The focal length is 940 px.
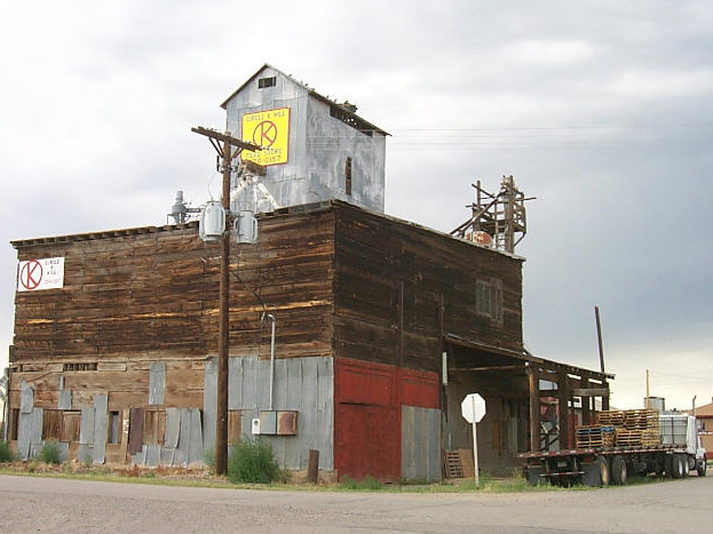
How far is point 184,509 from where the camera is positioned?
16.3 m

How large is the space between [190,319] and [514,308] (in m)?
14.8

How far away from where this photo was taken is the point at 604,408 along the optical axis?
39268 mm

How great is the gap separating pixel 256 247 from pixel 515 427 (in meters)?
15.7

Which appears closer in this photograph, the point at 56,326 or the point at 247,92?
the point at 56,326

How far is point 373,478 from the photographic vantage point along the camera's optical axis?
2907cm

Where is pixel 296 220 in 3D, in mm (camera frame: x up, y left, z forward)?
(1543, 1958, 30856)

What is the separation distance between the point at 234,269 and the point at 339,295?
4.24m

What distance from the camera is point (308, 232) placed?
30481 mm

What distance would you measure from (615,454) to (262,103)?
74.2ft

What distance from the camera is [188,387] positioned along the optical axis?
31875mm

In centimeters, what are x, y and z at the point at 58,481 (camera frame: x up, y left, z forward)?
(-576, 796, 2493)

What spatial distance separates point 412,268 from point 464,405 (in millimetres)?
8564

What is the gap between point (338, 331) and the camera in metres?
29.5

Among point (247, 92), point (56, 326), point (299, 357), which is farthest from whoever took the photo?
point (247, 92)

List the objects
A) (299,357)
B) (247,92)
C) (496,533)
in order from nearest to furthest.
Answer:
(496,533)
(299,357)
(247,92)

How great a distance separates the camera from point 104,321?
34.6m

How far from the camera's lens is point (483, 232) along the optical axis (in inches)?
2271

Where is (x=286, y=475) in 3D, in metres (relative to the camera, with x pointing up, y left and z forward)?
(-6.35, 2.13, 28.52)

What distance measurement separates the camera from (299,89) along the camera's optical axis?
41.6 meters

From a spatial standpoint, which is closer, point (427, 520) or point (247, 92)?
point (427, 520)

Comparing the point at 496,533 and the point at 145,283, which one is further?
the point at 145,283

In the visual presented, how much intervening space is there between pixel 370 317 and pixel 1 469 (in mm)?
14786
